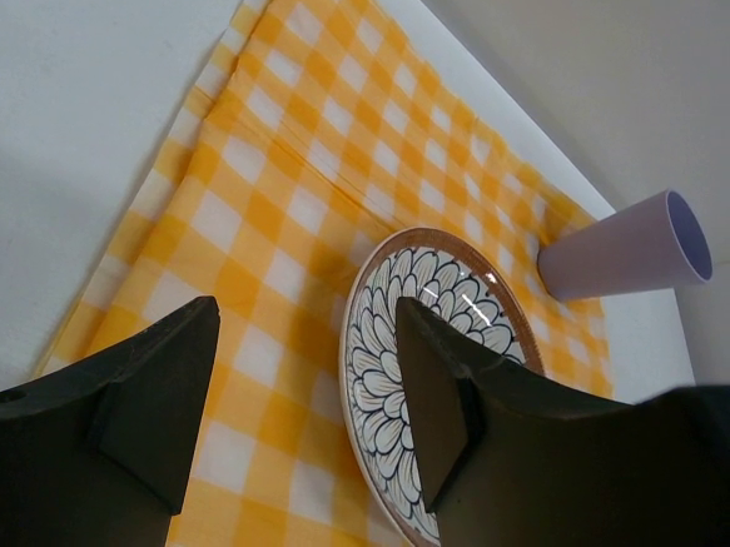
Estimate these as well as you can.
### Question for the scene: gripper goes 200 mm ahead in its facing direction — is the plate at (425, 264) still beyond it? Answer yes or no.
no

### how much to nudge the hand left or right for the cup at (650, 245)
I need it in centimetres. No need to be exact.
Close to 28 cm right.

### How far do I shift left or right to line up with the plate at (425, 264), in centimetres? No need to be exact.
Something like 7 cm right.

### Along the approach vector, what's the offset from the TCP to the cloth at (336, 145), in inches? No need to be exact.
8 in more.

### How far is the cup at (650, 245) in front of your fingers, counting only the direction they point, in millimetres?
Approximately 182 mm.

